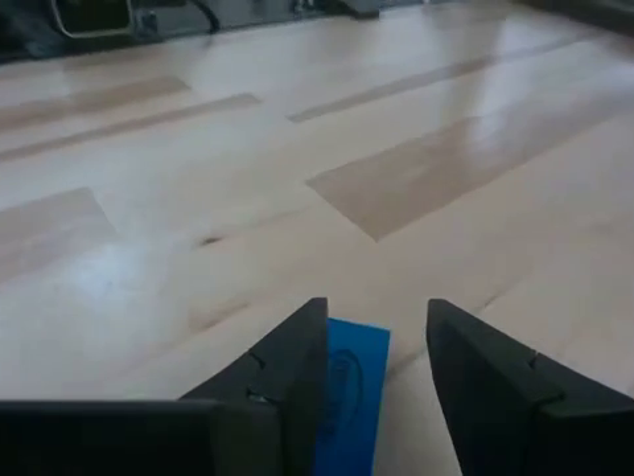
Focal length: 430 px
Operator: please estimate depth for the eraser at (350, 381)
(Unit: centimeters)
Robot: 10.0cm
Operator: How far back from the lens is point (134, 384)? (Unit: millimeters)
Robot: 114mm
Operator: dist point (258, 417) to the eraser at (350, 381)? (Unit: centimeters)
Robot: 5.7cm
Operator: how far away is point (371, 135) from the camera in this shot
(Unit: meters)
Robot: 0.226m
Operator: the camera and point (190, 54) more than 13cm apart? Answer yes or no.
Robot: yes
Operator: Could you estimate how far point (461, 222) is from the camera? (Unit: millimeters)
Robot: 176mm
